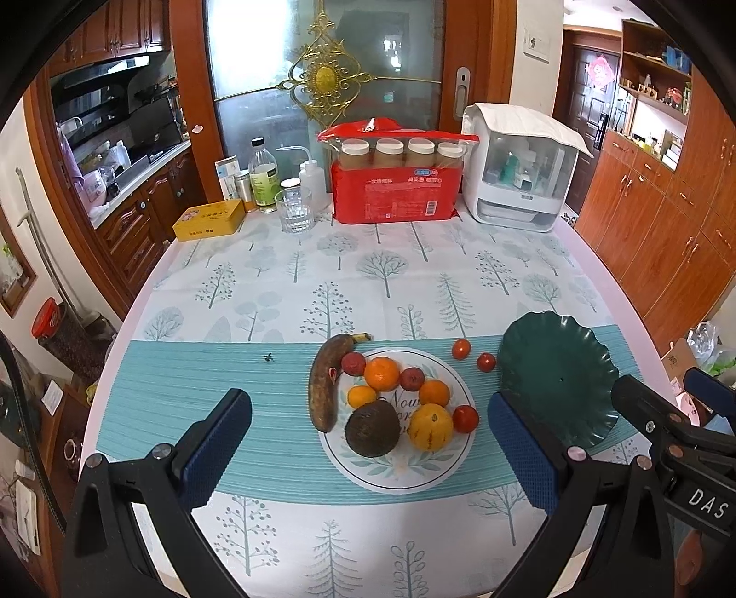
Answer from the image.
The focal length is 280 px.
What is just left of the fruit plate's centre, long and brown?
An overripe banana
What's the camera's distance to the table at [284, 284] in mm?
495 mm
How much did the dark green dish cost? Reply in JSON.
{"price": null, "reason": "can't tell from the photo"}
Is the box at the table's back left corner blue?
No, it's yellow.
